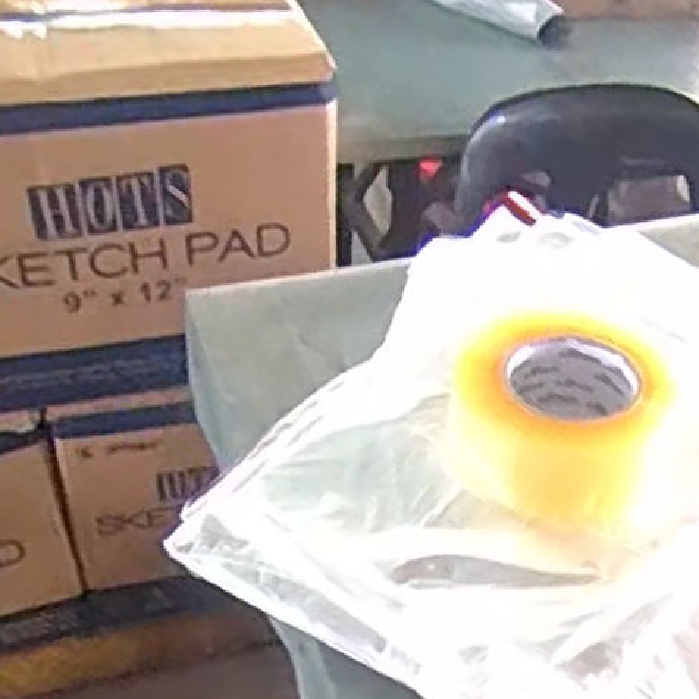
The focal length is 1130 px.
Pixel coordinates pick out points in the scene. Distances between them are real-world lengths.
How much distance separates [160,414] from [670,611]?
0.99 m

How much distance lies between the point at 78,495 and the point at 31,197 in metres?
0.41

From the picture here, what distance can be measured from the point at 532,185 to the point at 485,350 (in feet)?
2.85

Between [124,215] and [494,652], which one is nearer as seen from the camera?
[494,652]

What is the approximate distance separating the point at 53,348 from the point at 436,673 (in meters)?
0.94

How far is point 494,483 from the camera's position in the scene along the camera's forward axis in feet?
2.09

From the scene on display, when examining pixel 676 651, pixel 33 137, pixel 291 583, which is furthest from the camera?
pixel 33 137

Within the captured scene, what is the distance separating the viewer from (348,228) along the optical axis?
6.273 feet

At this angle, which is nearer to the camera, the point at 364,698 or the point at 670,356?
the point at 364,698

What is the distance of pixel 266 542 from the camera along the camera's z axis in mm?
639

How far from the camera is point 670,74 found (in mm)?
1716

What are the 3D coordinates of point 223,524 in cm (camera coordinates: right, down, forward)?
(-7.1, 10.1, 65.1)

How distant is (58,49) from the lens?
4.361 feet

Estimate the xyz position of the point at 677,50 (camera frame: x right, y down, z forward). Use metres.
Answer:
(0.517, -0.467, 1.785)

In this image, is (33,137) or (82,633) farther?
(82,633)

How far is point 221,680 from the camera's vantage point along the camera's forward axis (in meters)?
1.69

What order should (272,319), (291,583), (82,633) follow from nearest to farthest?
(291,583), (272,319), (82,633)

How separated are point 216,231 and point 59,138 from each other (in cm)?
19.2

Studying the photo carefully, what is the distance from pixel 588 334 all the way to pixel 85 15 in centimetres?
90.5

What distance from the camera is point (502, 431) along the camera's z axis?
25.08 inches

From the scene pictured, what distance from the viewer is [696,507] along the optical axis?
0.62 m

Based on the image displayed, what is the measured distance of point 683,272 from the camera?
32.81 inches

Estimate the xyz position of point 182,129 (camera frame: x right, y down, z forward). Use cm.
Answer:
(-17.2, -22.9, 128.1)
